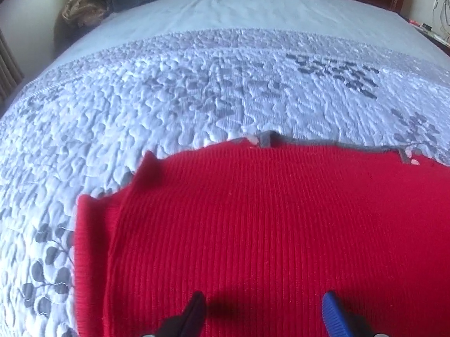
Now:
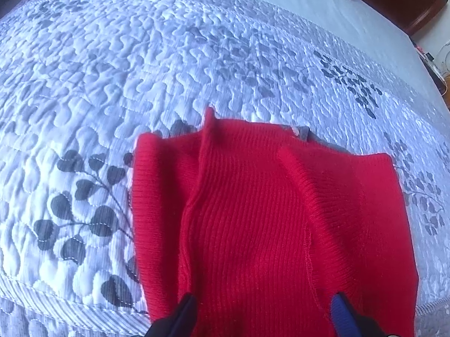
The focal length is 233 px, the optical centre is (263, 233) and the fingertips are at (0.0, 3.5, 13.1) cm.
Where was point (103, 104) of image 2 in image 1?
[68, 178]
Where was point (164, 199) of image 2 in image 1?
[93, 254]
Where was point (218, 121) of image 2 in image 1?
[160, 161]
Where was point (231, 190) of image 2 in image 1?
[152, 229]
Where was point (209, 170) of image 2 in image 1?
[125, 217]
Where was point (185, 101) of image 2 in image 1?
[134, 151]
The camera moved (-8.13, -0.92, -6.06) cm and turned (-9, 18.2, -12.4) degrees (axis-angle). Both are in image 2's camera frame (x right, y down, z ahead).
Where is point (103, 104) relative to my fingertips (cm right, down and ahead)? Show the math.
Match in image 1: (68, 178)
Lens distortion: too large to triangulate
Depth by eye ≈ 15.3 cm
Right of the camera ≈ -15.0 cm
Down from the camera ≈ -12.1 cm
From the fingertips = (right, down, depth) - fingertips = (-15.0, -12.1, 15.3) - (0.0, 3.5, 13.1) = (-15.0, -15.6, 2.2) cm
Would the fingertips close on that exact spot? no
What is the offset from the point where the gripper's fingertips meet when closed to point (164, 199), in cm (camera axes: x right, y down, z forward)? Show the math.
Match in image 1: (93, 254)
Lens distortion: too large to triangulate
Depth by eye ≈ 14.3 cm
Right of the camera ≈ -6.6 cm
Down from the camera ≈ -2.3 cm
From the fingertips = (right, down, depth) - fingertips = (-6.6, -2.3, 14.3) - (0.0, 3.5, 13.1) = (-6.6, -5.8, 1.2) cm
Would the fingertips close on that exact spot? no
